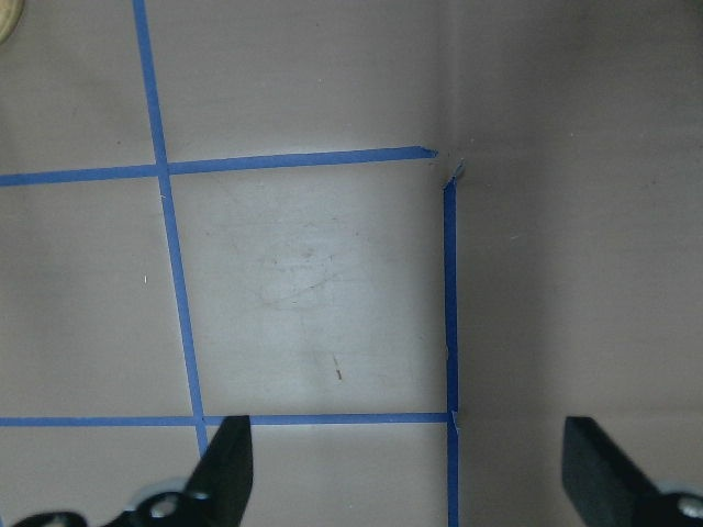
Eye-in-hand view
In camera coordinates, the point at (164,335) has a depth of 470 mm.
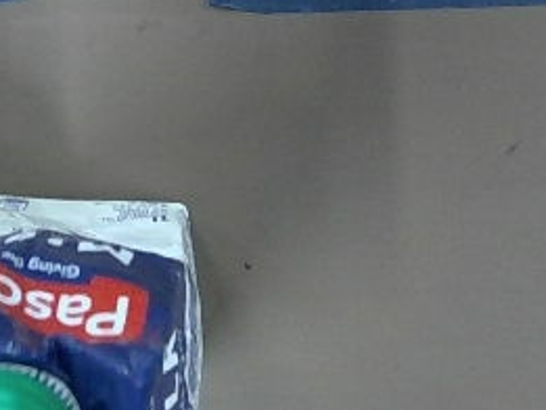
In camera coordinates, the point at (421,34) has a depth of 364 mm.
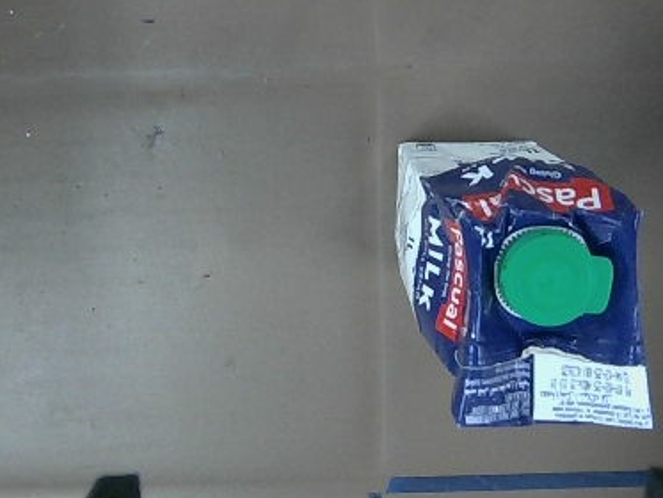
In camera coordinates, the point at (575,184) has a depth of 295 mm.
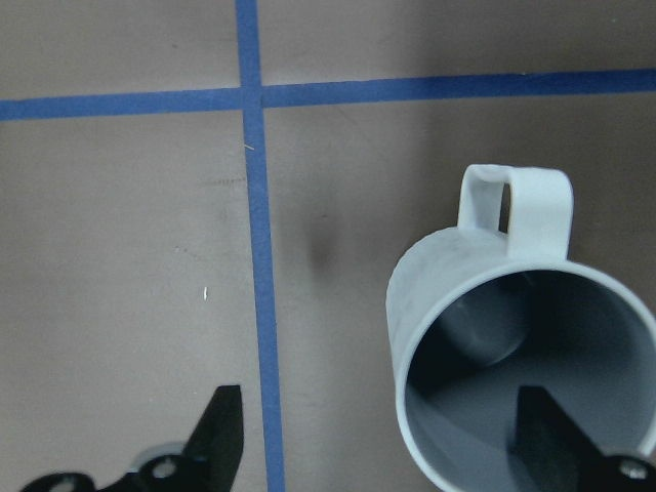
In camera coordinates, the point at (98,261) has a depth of 251 mm.
